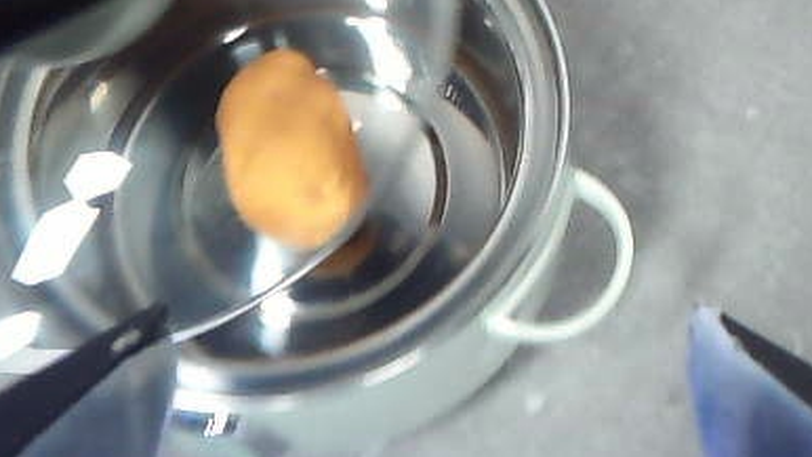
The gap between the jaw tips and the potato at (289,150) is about 0.279 meters.
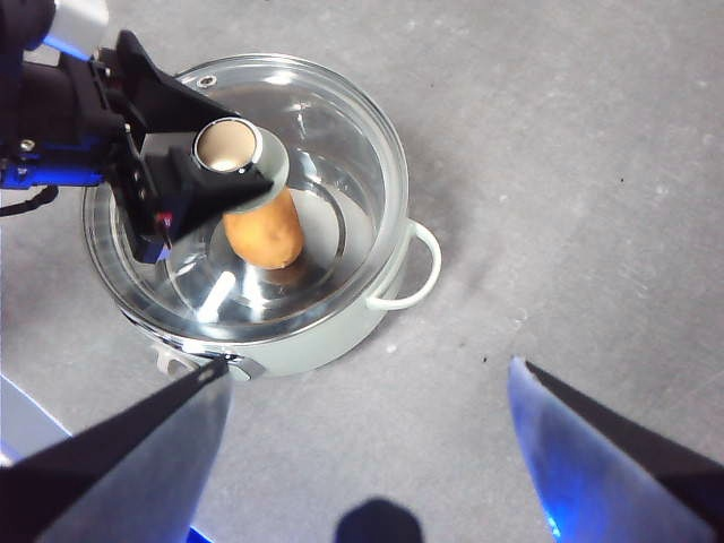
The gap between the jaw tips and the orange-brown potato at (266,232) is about 0.294 meters.
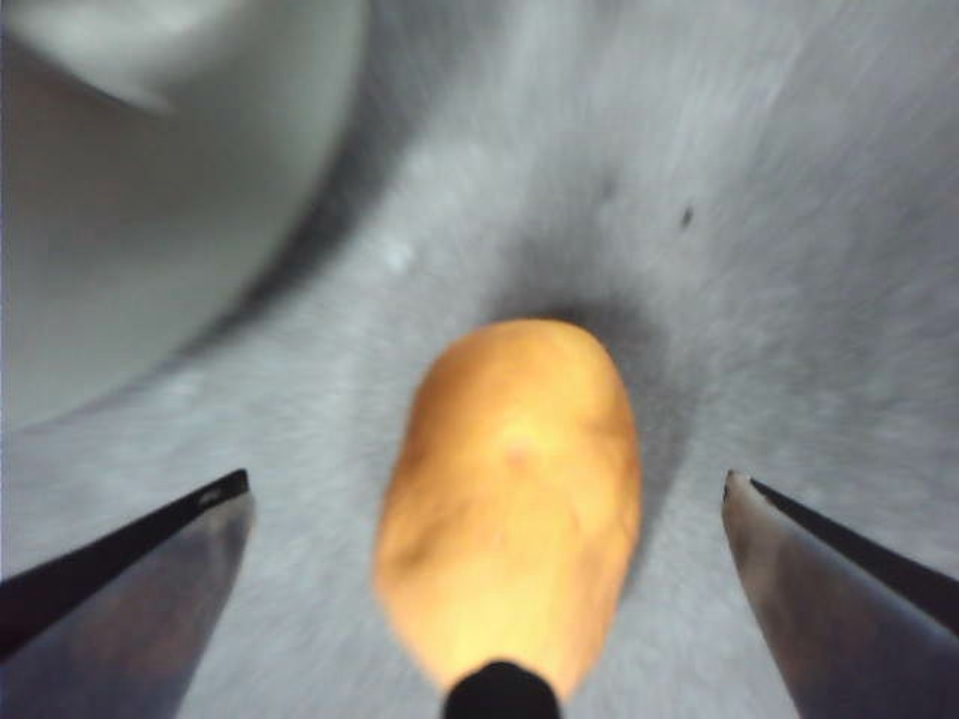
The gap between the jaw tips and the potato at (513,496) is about 0.013 meters.
